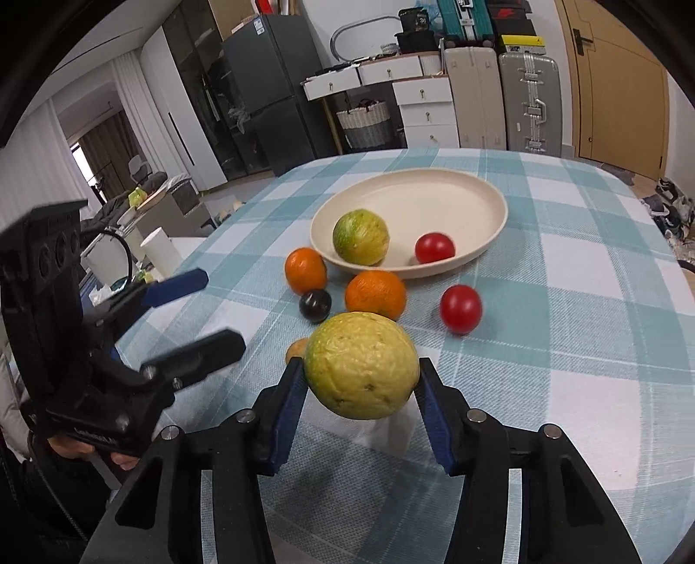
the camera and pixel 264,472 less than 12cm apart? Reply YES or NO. YES
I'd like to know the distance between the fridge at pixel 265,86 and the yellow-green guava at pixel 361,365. Approximately 223.0cm
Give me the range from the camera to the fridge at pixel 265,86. Approximately 142.8cm
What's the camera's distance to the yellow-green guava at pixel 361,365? Approximately 9.3cm
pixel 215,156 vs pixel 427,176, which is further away Pixel 215,156
